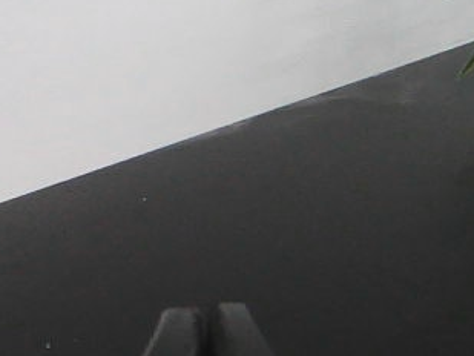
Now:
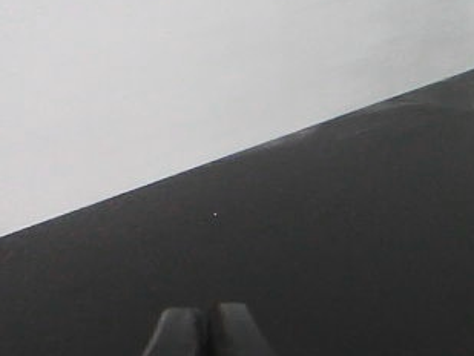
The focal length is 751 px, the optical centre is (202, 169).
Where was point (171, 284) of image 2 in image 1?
[97, 261]
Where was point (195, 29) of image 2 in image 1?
[128, 26]
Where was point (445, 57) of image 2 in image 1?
[376, 54]
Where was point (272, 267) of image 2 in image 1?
[192, 244]
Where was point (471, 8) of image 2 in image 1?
[400, 7]
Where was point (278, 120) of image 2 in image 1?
[213, 113]
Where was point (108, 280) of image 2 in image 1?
[39, 259]
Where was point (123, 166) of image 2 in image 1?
[61, 156]
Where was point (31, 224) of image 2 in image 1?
out of view
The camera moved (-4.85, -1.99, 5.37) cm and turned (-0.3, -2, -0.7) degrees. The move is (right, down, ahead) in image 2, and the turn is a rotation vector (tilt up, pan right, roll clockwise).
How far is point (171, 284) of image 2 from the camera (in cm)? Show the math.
In image 1: (97, 261)
Lens distortion: small
Corrected for the turn = (97, 261) rotated by (0.3, 2, 0.7) degrees = (123, 256)
Disparity in x = 123 − 171 = -48 px
Pixels from centre = 123 − 202 = -79 px
Depth = (focal length × move right − pixels from centre × move ahead) ÷ disparity = (751 × (-4.85) − (-79) × 5.37) ÷ (-48) = (-3642.35 − (-424.23)) ÷ (-48) = -3218.12 ÷ (-48) = 67.0 cm
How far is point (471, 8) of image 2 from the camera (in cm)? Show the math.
In image 1: (400, 7)
Lens distortion: small
Corrected for the turn = (400, 7) rotated by (0.3, 2, 0.7) degrees = (431, 4)
Disparity in x = 431 − 471 = -40 px
Pixels from centre = 431 − 202 = 229 px
Depth = (focal length × move right − pixels from centre × move ahead) ÷ disparity = (751 × (-4.85) − 229 × 5.37) ÷ (-40) = (-3642.35 − 1229.73) ÷ (-40) = -4872.08 ÷ (-40) = 121.8 cm
